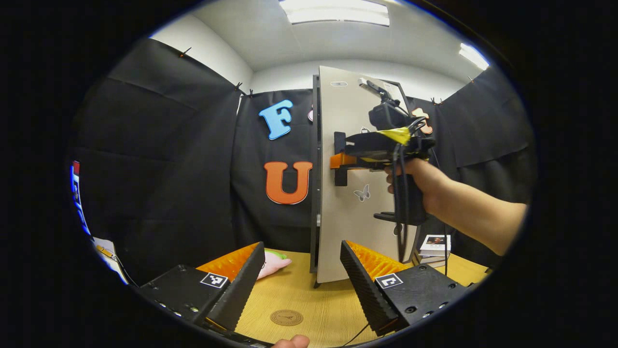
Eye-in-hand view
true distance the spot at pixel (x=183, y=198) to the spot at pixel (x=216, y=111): 630 millimeters
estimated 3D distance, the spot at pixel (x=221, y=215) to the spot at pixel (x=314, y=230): 684 millimeters
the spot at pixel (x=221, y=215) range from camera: 829 millimeters
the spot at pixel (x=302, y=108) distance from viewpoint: 1024 millimeters
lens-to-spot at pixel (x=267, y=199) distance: 921 millimeters
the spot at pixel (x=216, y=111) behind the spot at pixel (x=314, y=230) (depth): 346 millimeters
